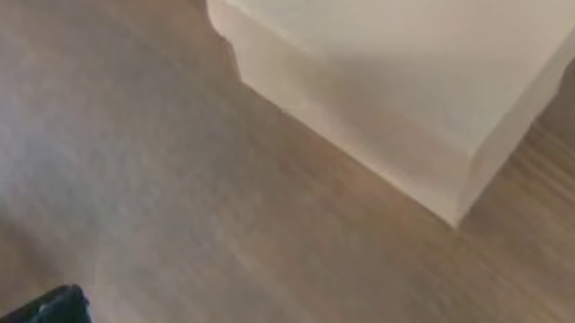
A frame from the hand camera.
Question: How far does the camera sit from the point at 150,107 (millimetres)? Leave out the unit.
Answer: 477

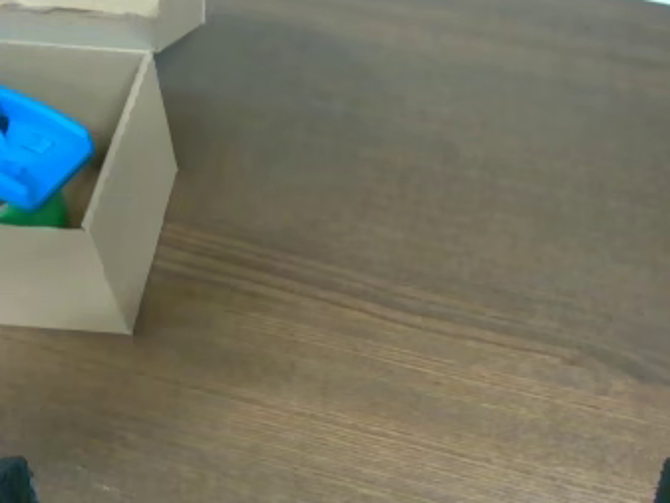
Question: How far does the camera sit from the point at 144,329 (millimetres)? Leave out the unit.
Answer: 386

